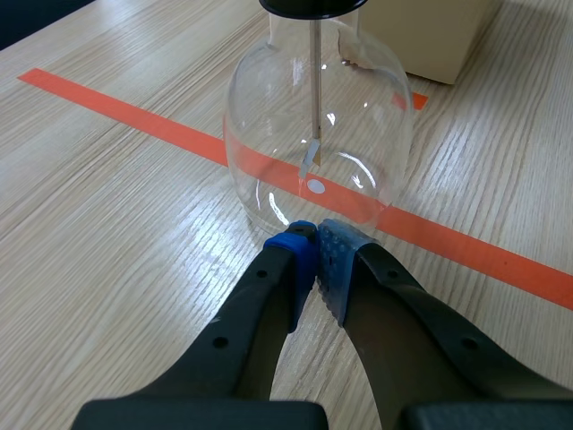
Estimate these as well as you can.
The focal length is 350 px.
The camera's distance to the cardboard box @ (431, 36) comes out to 0.254 metres.
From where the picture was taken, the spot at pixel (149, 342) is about 0.171 metres away.
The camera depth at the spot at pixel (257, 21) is 0.355 metres.
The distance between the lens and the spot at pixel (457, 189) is 0.215 metres.
